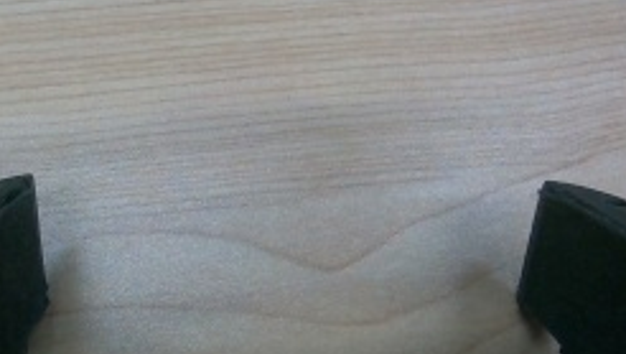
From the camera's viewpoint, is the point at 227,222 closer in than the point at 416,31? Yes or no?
Yes
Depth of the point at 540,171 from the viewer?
Close to 5.5 in.
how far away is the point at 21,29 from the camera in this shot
Its depth is about 5.1 in.
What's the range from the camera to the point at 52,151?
It's about 4.7 in away.
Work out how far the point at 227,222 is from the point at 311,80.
Straight line: 1.7 in.
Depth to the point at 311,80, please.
It's about 5.4 in away.
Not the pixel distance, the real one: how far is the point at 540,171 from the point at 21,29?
Approximately 5.1 in.
